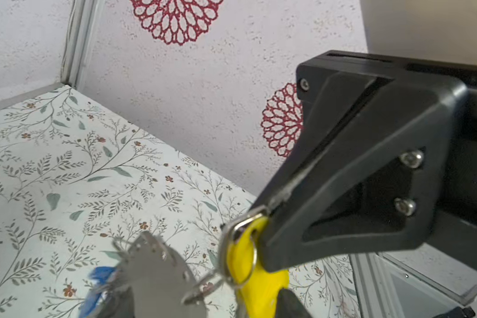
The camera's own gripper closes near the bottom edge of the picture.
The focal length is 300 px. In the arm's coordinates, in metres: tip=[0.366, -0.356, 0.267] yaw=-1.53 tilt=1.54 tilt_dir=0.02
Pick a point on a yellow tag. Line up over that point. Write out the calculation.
Yellow tag: pixel (259, 292)
Where the gripper would land: below the picture
Offset right in the picture: about 0.022 m
Offset up in the picture: about 0.010 m
Picture right, in the arm's axes = (cos(yaw), sin(yaw)) = (cos(-1.53), sin(-1.53)) = (0.041, -0.999)
Picture up, in the arm's axes = (-sin(yaw), cos(yaw)) = (0.999, 0.041)
Move = offset right * picture right + offset up * picture up = 0.022 * (0.041, -0.999) + 0.010 * (0.999, 0.041) = (0.011, -0.022) m
Goal = tip + move = (0.366, -0.356) + (0.011, -0.022) = (0.377, -0.378) m
Distance to move = sqrt(0.011^2 + (-0.022)^2) = 0.025 m
Lined up already (within 0.02 m)? 0.025 >= 0.02, so no
